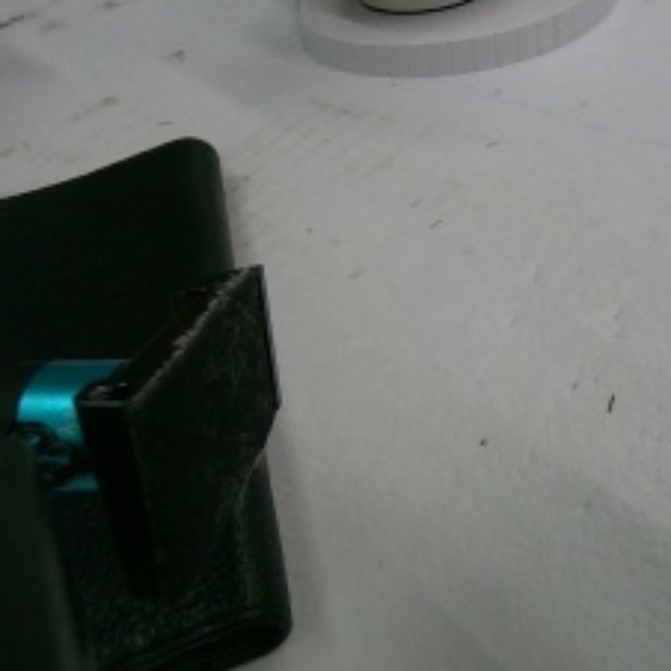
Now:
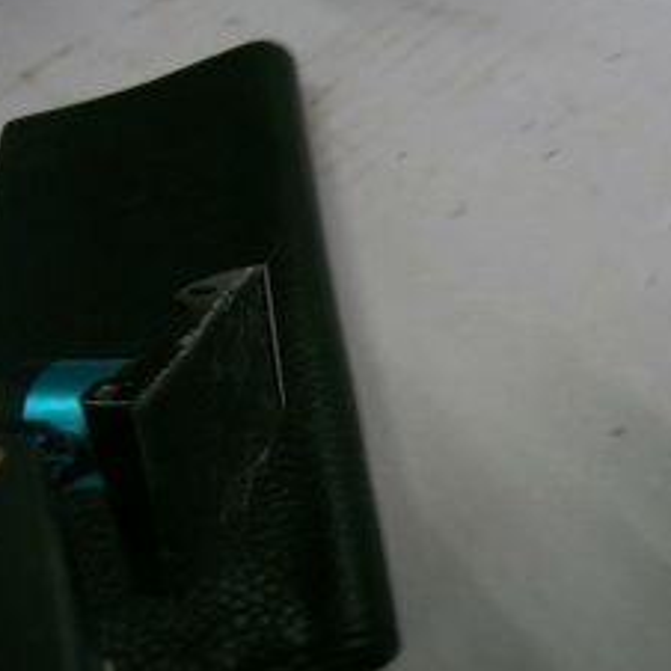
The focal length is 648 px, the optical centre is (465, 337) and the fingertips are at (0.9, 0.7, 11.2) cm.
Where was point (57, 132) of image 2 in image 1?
out of view
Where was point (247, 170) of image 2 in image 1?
[171, 245]
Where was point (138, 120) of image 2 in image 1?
[73, 207]
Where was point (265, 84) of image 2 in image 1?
[191, 174]
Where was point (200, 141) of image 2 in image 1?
[129, 222]
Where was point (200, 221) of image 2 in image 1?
[127, 288]
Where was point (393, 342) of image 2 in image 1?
[295, 382]
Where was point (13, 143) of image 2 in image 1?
out of view
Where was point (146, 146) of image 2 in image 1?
[80, 228]
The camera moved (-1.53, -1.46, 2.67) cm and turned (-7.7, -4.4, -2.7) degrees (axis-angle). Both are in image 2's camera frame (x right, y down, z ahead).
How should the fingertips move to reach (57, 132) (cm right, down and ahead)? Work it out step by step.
Same point in image 1: out of view, so can't triangulate
Depth by eye ≈ 19.4 cm
Right of the camera = (x - centre x) · depth / focal length = (57 - 465) · 19.4 / 648 = -12.2 cm
Down from the camera = (y - centre y) · depth / focal length = (132 - 337) · 19.4 / 648 = -6.1 cm
From the fingertips = (right, down, depth) - fingertips = (-12.2, -6.1, 19.4) - (0.9, 0.7, 11.2) = (-13.1, -6.8, 8.2) cm
Between the fingers? no
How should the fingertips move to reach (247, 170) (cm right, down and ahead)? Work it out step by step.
Same point in image 1: (171, 245)
Lens distortion: small
Without the rotation = (171, 245) rotated by (7.7, 4.4, 2.7) degrees = (228, 145)
Parallax in y = 145 - 170 = -25 px
Pixels from centre = 145 - 337 = -192 px
Depth = (focal length · move down - pixels from centre · move ahead) / parallax = (648 · (-1.46) - (-192) · 2.67) / (-25) = (-946.08 - (-512.64)) / (-25) = -433.44 / (-25) = 17.3 cm
Right of the camera = (x - centre x) · depth / focal length = (247 - 465) · 17.3 / 648 = -5.8 cm
Down from the camera = (y - centre y) · depth / focal length = (170 - 337) · 17.3 / 648 = -4.5 cm
From the fingertips = (right, down, depth) - fingertips = (-5.8, -4.5, 17.3) - (0.9, 0.7, 11.2) = (-6.7, -5.2, 6.1) cm
Between the fingers? no
